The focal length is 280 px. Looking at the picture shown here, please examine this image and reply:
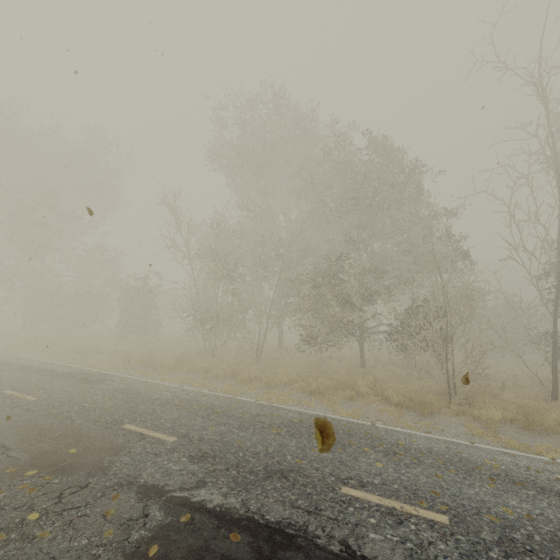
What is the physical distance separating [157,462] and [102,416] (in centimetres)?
289

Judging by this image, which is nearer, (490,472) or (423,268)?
(490,472)

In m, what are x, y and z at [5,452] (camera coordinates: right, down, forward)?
(-5.01, 3.15, 5.11)

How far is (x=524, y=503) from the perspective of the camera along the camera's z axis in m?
4.47

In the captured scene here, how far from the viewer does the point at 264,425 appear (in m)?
6.99

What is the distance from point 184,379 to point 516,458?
36.3 feet

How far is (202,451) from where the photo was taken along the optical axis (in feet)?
18.1

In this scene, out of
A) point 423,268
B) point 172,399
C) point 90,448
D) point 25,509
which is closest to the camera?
point 25,509

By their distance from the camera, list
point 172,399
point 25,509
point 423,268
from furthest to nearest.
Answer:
point 423,268 → point 172,399 → point 25,509

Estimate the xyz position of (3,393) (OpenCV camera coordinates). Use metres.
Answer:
(-8.04, 3.30, 8.16)

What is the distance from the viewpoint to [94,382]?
9914mm

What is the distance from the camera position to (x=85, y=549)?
3250 millimetres

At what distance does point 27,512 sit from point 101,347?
16.8 meters

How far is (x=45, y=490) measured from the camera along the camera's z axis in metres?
4.18

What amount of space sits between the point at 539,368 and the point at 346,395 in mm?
17538

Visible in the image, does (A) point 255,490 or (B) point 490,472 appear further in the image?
(B) point 490,472

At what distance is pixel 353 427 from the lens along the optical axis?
7352 millimetres

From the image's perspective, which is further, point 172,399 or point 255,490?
point 172,399

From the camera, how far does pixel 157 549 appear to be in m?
3.26

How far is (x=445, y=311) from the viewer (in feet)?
38.7

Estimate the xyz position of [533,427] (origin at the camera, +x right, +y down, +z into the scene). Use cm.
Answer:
(789, 459, 872)

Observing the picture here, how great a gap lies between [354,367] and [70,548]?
14319 mm
